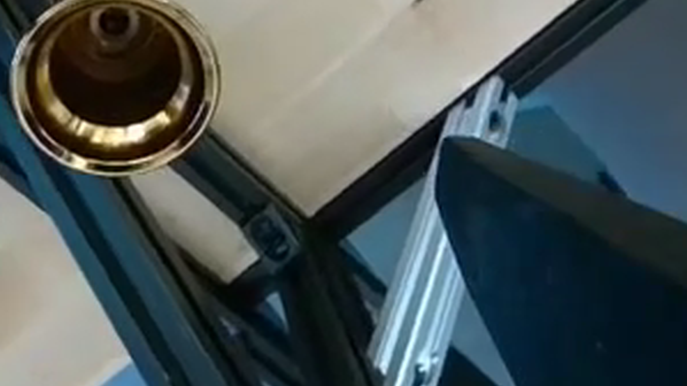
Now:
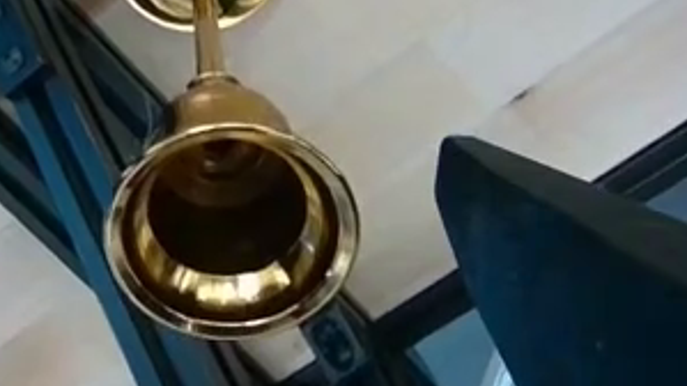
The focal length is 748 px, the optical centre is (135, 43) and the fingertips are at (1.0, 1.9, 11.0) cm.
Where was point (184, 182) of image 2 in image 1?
[84, 59]
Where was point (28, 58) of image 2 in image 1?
out of view
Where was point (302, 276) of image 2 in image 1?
[179, 115]
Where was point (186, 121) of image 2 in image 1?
out of view
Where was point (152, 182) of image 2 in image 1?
[53, 44]
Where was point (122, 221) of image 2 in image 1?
[27, 73]
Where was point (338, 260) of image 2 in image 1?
[206, 96]
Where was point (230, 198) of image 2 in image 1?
[126, 73]
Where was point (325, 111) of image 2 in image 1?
[244, 27]
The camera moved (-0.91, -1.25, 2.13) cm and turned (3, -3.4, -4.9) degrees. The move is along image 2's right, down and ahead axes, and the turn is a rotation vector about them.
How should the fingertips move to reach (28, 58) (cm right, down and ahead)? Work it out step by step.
In image 1: out of view, so can't triangulate
Depth ≈ 22.9 cm
Right of the camera = (x - centre x) × depth / focal length = (28 - 135) × 22.9 / 748 = -3.3 cm
Down from the camera = (y - centre y) × depth / focal length = (58 - 43) × 22.9 / 748 = 0.5 cm
Offset = (right, down, depth) - fingertips = (-3.3, 0.5, 22.9) - (1.0, 1.9, 11.0) = (-4.3, -1.4, 11.9) cm
Between the fingers? no
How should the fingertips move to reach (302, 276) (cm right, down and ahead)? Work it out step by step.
In image 1: (179, 115)
Lens distortion: small
Without the rotation = (179, 115) rotated by (-3, 3.4, 4.9) degrees = (216, 161)
Shift in y = 161 - 276 = -115 px
Pixels from centre = 161 - 43 = 118 px
Depth = (focal length × move down - pixels from centre × move ahead) / shift = (748 × (-1.25) - 118 × 2.13) / (-115) = (-935 - 251.34) / (-115) = -1186.34 / (-115) = 10.3 cm
Right of the camera = (x - centre x) × depth / focal length = (302 - 135) × 10.3 / 748 = 2.3 cm
Down from the camera = (y - centre y) × depth / focal length = (276 - 43) × 10.3 / 748 = 3.2 cm
Offset = (right, down, depth) - fingertips = (2.3, 3.2, 10.3) - (1.0, 1.9, 11.0) = (1.3, 1.3, -0.7) cm
Between the fingers? maybe
